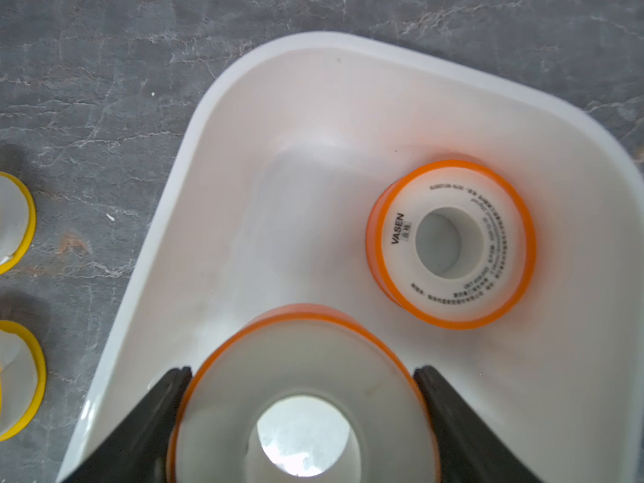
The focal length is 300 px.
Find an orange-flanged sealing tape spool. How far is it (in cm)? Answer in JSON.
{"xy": [450, 225], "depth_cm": 15.2}
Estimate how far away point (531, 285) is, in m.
0.134
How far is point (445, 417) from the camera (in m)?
0.066
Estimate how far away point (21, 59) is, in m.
0.188
